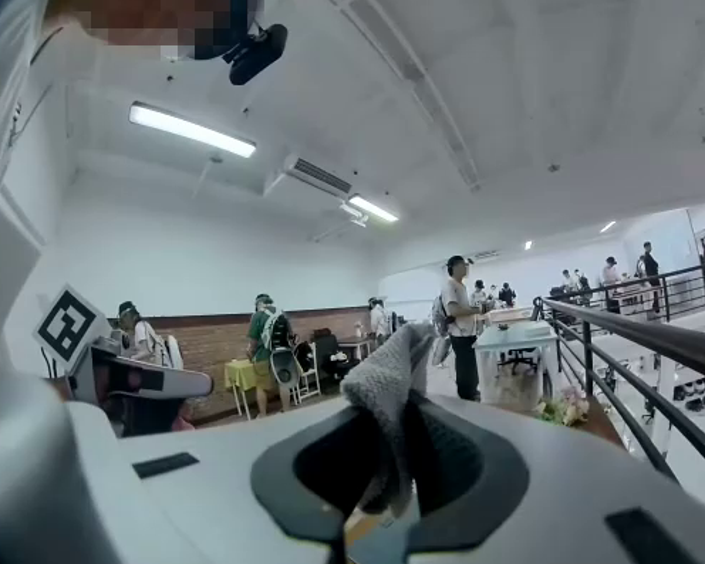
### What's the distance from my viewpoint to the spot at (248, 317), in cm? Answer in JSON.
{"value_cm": 307.9}

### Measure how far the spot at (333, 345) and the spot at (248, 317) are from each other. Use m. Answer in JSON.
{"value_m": 1.458}

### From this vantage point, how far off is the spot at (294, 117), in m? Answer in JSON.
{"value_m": 2.070}

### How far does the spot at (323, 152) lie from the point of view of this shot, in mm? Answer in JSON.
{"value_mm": 2641}

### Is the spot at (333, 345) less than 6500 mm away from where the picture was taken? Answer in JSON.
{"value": true}

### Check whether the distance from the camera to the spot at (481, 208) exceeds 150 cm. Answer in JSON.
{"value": true}

